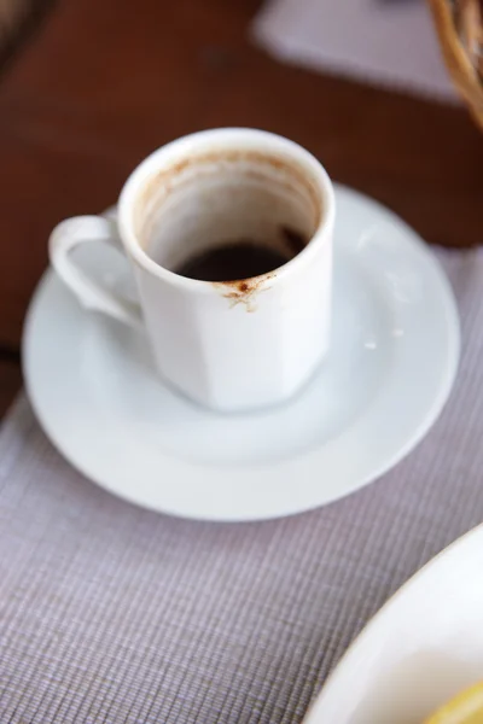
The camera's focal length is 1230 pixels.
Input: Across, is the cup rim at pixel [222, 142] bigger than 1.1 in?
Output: yes
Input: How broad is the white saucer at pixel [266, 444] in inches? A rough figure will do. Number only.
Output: 5
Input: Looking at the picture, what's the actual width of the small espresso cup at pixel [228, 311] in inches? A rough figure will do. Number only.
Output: 3
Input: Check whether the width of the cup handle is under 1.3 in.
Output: yes
